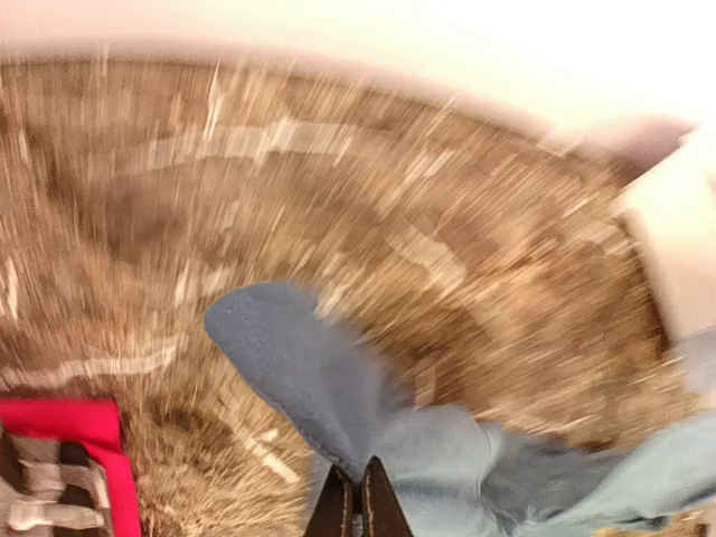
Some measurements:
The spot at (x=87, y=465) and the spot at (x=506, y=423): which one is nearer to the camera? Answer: The spot at (x=87, y=465)
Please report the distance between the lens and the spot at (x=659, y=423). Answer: About 39.9 centimeters
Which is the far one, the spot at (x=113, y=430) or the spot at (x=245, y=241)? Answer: The spot at (x=245, y=241)
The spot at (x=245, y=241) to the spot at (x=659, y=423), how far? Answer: About 59.7 centimeters
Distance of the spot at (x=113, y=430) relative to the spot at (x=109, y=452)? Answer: About 1.8 centimeters
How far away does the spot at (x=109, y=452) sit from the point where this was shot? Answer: About 19.4 centimeters
